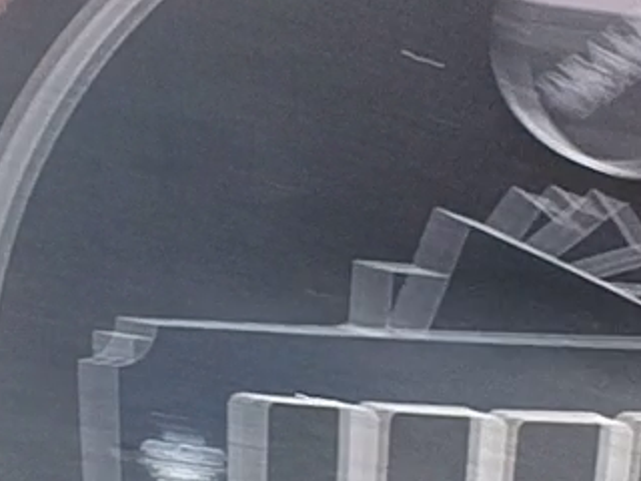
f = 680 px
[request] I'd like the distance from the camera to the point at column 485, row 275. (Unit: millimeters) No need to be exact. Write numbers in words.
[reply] One hundred seventy-five millimetres
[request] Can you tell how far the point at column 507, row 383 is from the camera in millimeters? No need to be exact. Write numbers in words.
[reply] One hundred seventy-three millimetres
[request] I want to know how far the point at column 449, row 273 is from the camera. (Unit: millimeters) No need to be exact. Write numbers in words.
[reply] One hundred seventy-seven millimetres
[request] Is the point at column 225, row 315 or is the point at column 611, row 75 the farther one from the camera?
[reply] The point at column 225, row 315
